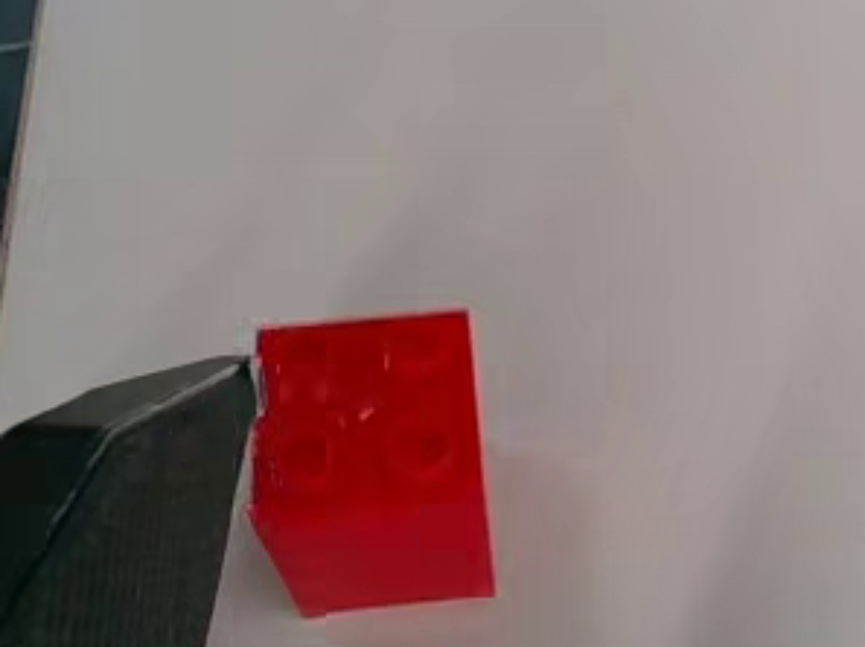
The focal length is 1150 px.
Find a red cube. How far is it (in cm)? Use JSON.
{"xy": [368, 514], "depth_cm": 14.7}
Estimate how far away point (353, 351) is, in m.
0.16
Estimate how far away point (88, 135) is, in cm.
23.0
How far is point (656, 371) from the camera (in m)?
0.20
